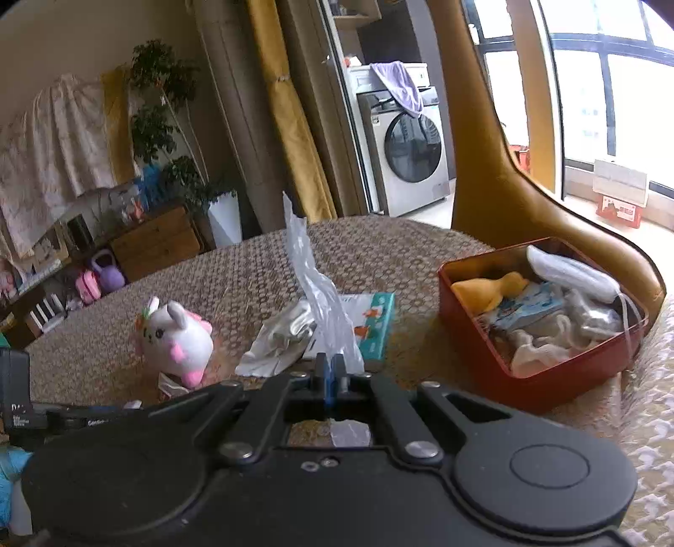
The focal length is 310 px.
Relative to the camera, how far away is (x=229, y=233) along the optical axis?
1866 millimetres

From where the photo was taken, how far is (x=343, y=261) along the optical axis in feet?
1.76

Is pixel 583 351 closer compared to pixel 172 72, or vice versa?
pixel 583 351

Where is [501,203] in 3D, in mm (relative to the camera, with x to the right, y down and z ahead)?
(413, -204, 664)

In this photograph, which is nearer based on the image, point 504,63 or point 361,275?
point 361,275

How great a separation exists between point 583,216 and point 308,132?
4.672 feet

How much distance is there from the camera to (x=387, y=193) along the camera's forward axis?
1.85 meters

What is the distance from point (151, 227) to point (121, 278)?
375mm

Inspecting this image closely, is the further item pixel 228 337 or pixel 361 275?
pixel 361 275

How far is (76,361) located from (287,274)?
0.48 meters

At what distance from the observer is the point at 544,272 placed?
295 millimetres

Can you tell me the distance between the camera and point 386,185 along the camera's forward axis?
71.99 inches

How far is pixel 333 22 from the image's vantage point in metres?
1.21

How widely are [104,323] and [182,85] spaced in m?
1.57

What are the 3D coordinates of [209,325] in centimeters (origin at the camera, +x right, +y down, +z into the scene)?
(-17.7, 5.5, 42.8)

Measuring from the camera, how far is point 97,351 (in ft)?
1.57

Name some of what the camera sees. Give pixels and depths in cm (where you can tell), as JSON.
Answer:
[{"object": "flat tissue pack", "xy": [371, 324], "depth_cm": 34.7}, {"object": "clear plastic bag", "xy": [320, 295]}, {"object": "red box", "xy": [535, 379], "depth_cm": 18.5}]

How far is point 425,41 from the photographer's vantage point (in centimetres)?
162.1
